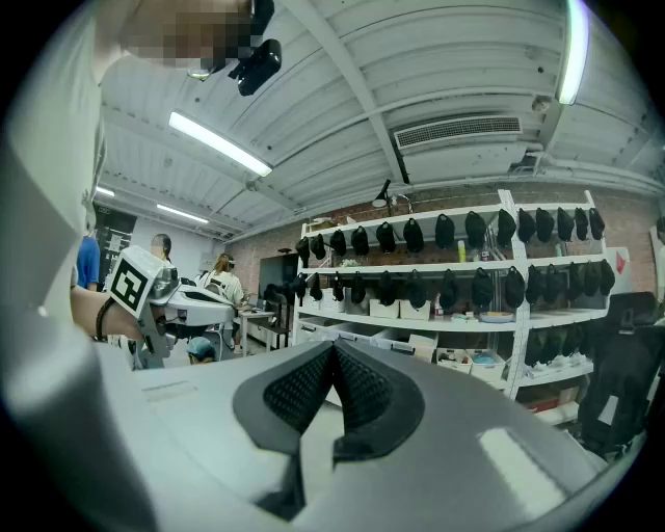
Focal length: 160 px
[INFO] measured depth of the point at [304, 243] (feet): 5.8
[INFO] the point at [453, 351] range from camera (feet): 3.6
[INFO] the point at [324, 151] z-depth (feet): 5.8
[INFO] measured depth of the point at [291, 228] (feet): 11.1
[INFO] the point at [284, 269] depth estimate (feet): 8.2
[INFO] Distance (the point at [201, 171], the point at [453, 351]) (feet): 14.6
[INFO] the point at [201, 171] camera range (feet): 7.1
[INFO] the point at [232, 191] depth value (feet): 9.4
